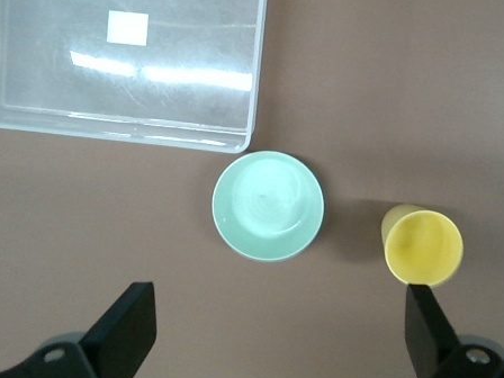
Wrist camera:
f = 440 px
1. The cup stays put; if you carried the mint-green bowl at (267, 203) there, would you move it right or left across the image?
Right.
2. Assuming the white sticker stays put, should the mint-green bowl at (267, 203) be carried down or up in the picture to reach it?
Up.
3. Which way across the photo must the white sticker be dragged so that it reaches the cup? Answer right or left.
Right.
